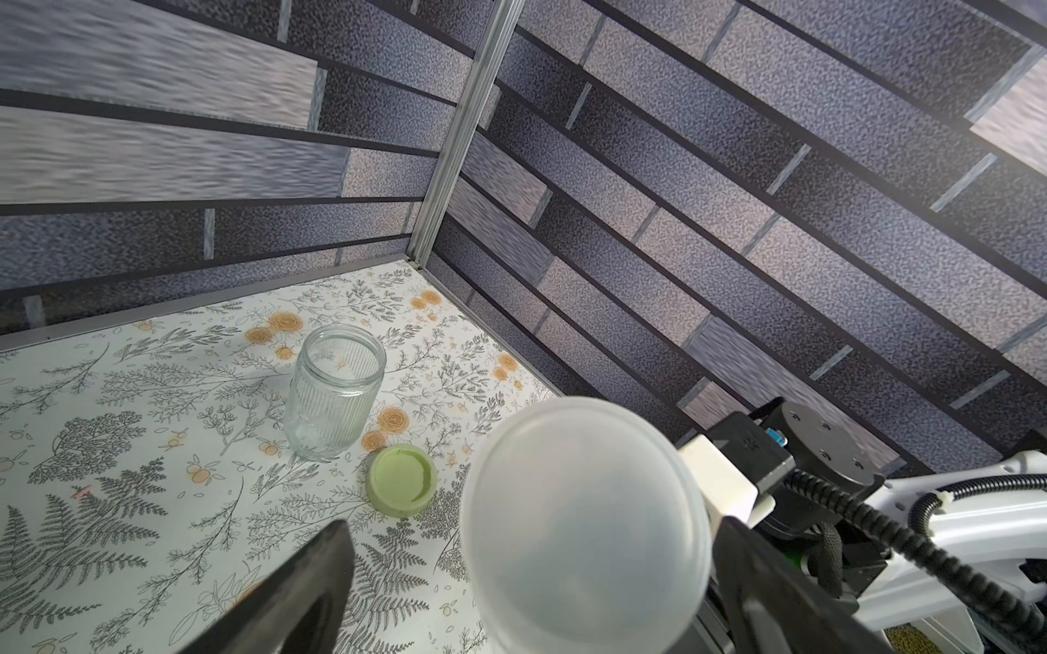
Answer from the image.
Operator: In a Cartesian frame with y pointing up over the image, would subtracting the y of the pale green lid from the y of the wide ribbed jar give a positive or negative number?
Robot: Positive.
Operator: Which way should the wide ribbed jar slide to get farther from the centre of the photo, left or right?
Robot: Left.
